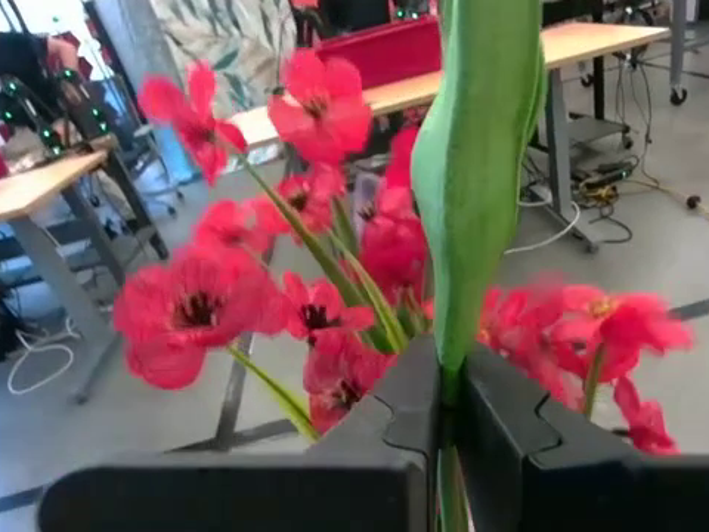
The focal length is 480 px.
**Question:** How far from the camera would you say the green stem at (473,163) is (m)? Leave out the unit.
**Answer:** 0.081

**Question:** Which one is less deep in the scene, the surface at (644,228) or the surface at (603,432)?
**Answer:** surface at (603,432)

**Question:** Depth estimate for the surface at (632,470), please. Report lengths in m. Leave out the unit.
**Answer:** 0.034

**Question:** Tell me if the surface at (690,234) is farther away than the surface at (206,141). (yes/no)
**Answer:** yes

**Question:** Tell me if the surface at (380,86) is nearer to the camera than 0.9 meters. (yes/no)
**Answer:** no

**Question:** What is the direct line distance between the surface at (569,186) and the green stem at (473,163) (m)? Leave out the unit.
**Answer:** 2.426

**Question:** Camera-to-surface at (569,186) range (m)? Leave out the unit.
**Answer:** 2.247

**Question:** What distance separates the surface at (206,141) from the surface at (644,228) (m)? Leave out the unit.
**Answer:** 2.385

